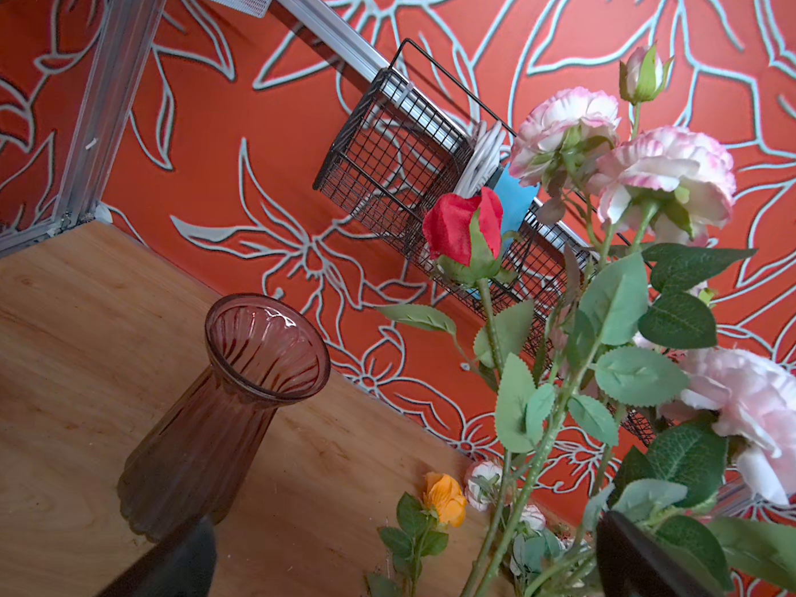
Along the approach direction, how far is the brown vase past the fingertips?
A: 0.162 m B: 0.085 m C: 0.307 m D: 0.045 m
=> A: 0.162 m
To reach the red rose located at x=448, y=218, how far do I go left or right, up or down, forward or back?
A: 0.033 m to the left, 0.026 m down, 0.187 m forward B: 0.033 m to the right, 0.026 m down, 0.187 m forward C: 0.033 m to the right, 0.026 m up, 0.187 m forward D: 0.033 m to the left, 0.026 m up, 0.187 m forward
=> C: 0.033 m to the right, 0.026 m up, 0.187 m forward
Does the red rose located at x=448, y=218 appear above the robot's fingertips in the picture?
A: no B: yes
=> B: yes
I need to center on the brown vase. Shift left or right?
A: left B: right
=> A: left
